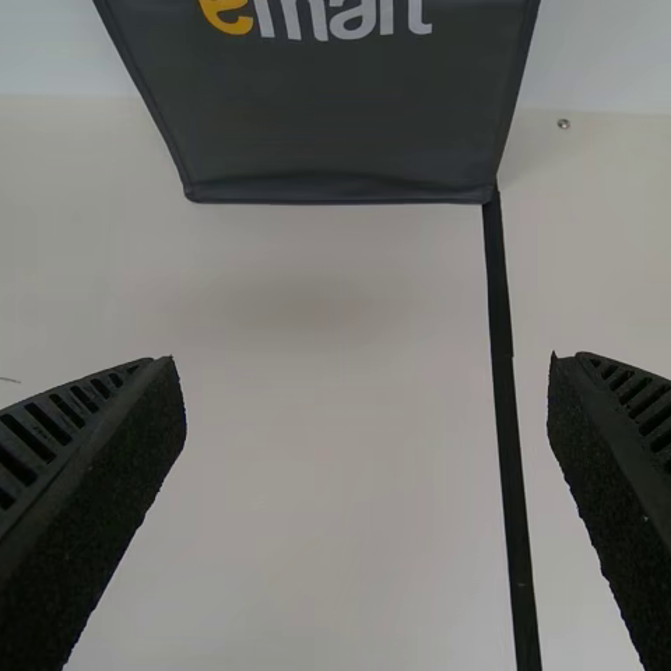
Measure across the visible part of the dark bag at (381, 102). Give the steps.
Actual size ≈ 29.1 cm
Opposite edges: (144, 102), (516, 102)
Size in pixels = 516 − 144 = 372 px
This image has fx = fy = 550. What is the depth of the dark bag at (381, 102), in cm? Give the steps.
Distance = focal length × actual size ÷ size in pixels = 550 × 29.1 ÷ 372 = 43.0 cm
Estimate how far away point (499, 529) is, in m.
0.411
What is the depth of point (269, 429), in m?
0.435
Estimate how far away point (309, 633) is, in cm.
37.6
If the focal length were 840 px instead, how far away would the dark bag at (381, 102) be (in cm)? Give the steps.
Distance = focal length × actual size ÷ size in pixels = 840 × 29.1 ÷ 372 = 65.7 cm
